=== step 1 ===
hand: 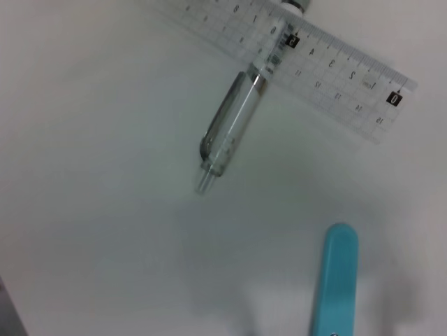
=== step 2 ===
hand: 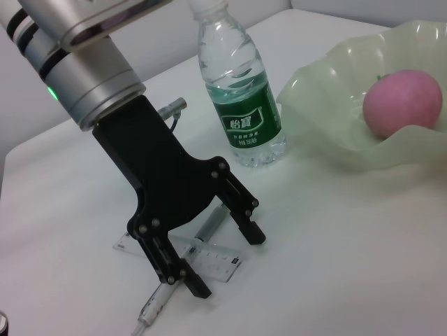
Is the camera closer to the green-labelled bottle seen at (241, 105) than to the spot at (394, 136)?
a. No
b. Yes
a. No
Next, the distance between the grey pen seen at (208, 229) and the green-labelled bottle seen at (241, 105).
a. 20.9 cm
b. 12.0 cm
b. 12.0 cm
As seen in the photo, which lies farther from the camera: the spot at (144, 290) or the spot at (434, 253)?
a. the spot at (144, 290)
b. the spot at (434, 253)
a. the spot at (144, 290)
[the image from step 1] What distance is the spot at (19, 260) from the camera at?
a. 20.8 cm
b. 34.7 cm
a. 20.8 cm
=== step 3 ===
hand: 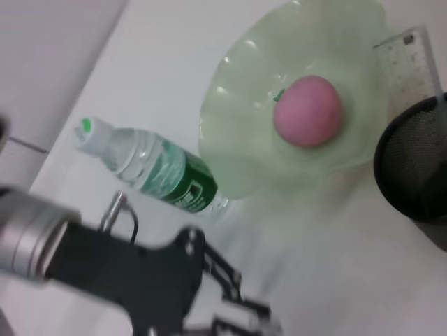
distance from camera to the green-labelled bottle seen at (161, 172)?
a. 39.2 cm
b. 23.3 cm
a. 39.2 cm
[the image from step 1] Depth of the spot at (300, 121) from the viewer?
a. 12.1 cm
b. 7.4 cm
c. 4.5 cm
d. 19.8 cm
d. 19.8 cm
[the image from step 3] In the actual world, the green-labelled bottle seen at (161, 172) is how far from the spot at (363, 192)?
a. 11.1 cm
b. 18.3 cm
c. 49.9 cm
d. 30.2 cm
b. 18.3 cm
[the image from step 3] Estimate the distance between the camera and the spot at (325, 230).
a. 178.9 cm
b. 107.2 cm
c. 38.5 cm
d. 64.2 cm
c. 38.5 cm
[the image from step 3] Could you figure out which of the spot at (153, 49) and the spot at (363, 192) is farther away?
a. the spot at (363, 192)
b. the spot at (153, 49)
b. the spot at (153, 49)
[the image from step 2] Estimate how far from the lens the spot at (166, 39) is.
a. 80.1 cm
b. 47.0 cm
a. 80.1 cm
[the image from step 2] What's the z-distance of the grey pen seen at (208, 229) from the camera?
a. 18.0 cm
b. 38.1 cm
b. 38.1 cm
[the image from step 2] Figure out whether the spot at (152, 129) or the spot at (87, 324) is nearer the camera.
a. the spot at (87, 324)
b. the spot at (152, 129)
b. the spot at (152, 129)
